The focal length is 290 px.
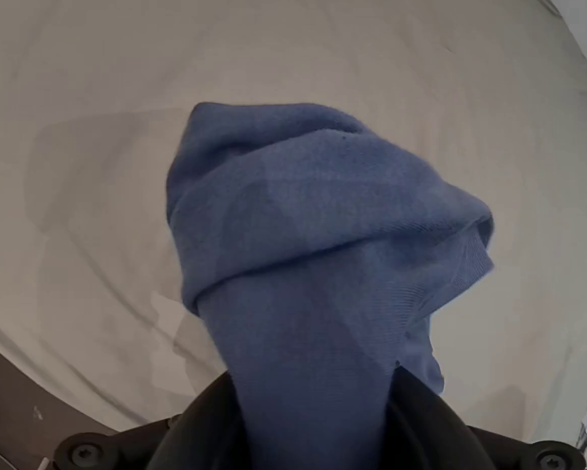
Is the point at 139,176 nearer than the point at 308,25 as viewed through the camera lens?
Yes

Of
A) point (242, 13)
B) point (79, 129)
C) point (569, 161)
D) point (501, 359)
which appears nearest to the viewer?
point (79, 129)

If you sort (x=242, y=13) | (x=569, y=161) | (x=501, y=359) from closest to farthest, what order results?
(x=242, y=13)
(x=501, y=359)
(x=569, y=161)

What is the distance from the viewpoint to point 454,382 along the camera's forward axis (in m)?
0.251

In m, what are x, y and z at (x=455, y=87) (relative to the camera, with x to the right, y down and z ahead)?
(0.183, -0.170, 0.266)

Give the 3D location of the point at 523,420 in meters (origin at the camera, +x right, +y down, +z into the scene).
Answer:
(0.373, 0.327, 0.312)

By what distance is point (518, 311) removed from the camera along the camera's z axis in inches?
11.40

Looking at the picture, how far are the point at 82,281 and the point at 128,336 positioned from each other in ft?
0.167

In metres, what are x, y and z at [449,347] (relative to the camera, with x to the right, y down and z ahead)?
(0.155, 0.116, 0.248)

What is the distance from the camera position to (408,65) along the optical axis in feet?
0.800

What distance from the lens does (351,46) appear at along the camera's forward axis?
0.224 meters

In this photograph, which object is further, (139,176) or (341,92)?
(341,92)

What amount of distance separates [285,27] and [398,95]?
12.2cm

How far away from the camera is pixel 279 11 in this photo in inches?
8.06

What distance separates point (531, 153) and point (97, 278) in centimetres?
53.4

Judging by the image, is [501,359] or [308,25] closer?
[308,25]

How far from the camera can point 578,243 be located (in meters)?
0.376

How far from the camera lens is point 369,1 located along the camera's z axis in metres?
0.234

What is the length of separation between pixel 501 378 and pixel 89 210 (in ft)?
1.553

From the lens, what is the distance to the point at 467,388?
0.257m

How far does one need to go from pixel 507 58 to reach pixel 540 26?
0.404 meters

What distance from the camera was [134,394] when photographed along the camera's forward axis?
0.178 meters

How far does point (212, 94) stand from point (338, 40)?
0.127 meters
